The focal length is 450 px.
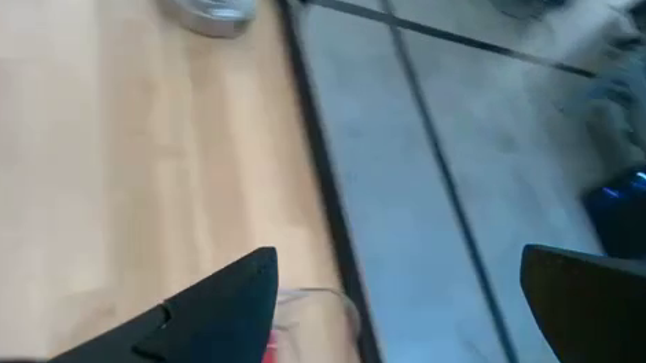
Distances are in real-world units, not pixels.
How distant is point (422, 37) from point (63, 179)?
7.479 ft

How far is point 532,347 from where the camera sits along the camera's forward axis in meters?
1.835

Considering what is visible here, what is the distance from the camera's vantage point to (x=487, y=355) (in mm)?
1701

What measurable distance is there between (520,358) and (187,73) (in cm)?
179.0

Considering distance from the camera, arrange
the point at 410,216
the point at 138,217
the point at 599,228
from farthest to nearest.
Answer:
the point at 599,228
the point at 410,216
the point at 138,217

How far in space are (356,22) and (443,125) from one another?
0.661 meters

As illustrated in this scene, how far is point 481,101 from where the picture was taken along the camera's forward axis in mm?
2462

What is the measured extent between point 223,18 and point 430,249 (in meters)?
1.428

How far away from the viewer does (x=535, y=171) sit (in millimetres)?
2425

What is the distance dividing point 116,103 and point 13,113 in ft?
0.293

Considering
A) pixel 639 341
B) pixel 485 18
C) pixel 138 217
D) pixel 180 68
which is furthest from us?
pixel 485 18

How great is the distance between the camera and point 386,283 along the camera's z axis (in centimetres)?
162.8

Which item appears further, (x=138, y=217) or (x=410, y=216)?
(x=410, y=216)

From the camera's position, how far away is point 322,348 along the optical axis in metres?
0.489

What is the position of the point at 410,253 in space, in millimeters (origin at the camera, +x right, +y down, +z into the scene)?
(348, 285, 1739)

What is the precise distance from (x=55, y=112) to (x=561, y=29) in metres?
3.947

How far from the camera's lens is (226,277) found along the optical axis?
0.290 feet

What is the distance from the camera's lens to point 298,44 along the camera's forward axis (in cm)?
65.4

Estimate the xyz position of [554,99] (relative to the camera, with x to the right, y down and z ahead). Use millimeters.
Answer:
(1590, -563, 2933)

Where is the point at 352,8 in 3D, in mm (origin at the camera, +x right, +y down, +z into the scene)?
(154, -867, 2255)

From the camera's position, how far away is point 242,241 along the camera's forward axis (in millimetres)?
498

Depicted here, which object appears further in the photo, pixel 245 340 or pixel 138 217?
pixel 138 217
